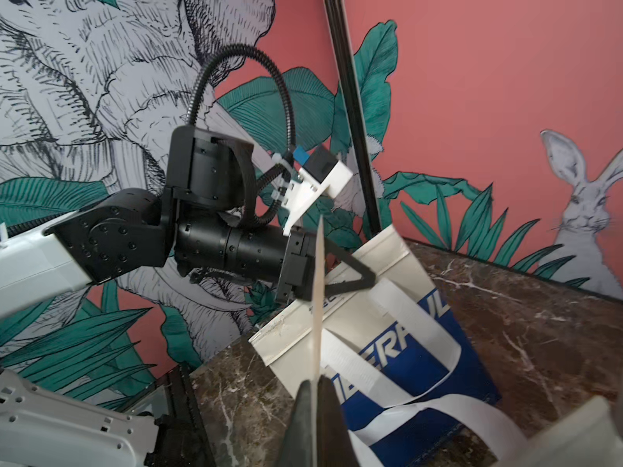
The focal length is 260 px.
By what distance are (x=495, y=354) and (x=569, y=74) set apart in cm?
46.3

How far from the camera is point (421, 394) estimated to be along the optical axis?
0.947 ft

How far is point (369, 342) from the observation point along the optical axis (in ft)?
0.941

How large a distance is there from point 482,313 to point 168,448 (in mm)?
600

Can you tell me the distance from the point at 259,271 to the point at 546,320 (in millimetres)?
563

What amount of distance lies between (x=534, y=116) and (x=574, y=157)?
97 mm

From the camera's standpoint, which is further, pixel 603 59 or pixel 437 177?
pixel 437 177

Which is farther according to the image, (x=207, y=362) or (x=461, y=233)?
(x=461, y=233)

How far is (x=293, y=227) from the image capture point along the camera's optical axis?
248mm

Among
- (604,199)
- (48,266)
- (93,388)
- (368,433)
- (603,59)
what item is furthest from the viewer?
(93,388)

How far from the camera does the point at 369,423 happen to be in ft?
0.920

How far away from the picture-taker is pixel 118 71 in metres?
0.481

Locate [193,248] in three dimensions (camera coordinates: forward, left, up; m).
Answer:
(0.249, 0.112, -0.014)

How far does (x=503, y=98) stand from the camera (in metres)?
0.522

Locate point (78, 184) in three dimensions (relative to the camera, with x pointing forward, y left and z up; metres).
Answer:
(0.478, 0.424, 0.083)

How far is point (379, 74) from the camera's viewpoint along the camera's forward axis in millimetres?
700

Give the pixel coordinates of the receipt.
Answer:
[318,307]

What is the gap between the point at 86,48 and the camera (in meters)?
0.453
